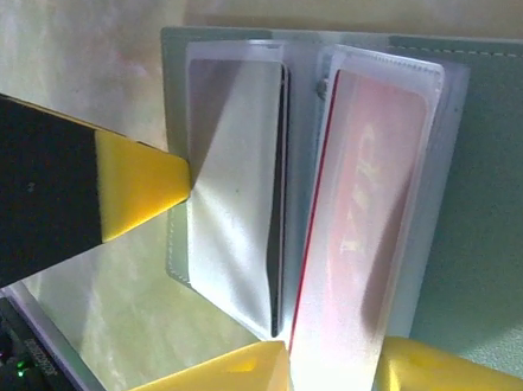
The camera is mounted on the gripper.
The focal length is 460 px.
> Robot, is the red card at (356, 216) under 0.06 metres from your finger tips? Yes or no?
Yes
